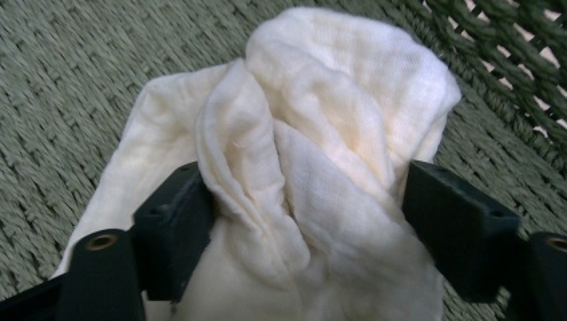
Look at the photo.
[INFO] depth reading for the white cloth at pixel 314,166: 78 millimetres
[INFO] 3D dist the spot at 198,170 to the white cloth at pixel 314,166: 34 millimetres
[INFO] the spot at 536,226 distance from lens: 116 millimetres
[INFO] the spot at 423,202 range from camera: 80 millimetres
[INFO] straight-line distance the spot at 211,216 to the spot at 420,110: 68 millimetres
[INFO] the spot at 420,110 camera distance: 81 millimetres
